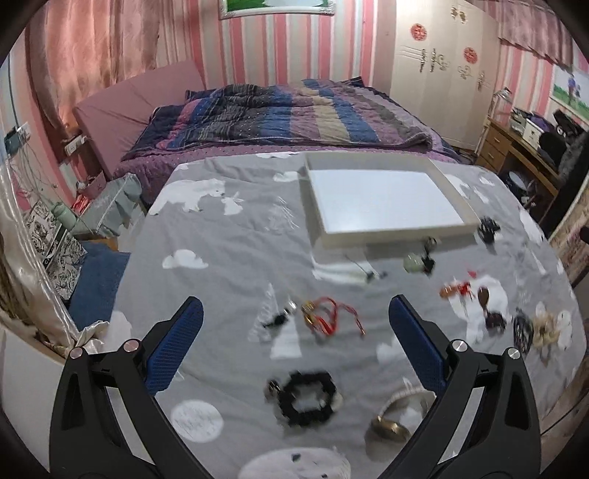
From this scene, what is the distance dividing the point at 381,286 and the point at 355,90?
92.89 inches

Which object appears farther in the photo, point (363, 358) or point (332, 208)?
point (332, 208)

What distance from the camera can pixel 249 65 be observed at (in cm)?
219.3

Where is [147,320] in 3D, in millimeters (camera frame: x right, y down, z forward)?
(-197, 114, 245)

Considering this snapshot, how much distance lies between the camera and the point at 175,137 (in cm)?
121.0

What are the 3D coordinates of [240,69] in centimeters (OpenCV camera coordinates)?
(-66.6, -204.6, 222.1)

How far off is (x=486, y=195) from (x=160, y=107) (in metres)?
1.97

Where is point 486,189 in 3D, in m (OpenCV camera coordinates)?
(0.545, -0.128, 0.463)

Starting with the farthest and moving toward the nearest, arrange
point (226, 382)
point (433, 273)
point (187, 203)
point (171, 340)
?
point (187, 203)
point (433, 273)
point (226, 382)
point (171, 340)

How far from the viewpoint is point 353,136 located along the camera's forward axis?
3.664ft

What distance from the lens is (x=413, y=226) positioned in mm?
369

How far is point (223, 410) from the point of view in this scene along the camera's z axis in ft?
0.60

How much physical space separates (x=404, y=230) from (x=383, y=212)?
3.05 inches

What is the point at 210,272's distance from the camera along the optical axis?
0.30 metres

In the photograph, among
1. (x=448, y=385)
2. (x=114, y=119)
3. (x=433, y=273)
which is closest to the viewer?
(x=448, y=385)

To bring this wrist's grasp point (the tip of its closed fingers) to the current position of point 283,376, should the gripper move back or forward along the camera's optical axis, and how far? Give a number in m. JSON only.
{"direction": "forward", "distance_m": 0.083}

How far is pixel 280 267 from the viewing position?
31.1cm

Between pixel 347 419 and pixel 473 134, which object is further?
pixel 473 134

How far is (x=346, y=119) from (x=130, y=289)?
56.47 inches

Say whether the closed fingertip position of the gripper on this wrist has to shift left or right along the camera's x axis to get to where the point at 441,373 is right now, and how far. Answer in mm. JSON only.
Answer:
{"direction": "right", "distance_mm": 52}

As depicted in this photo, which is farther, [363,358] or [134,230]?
[134,230]

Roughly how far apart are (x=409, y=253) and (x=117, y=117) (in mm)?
1733

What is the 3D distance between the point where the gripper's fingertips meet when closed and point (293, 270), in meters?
0.18

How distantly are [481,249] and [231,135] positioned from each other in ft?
4.04

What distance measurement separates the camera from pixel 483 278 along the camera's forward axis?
28.8cm

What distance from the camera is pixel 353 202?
0.41 m

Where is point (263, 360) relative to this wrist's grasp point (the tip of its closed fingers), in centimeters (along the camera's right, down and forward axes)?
(-3.4, 10.5, 9.4)
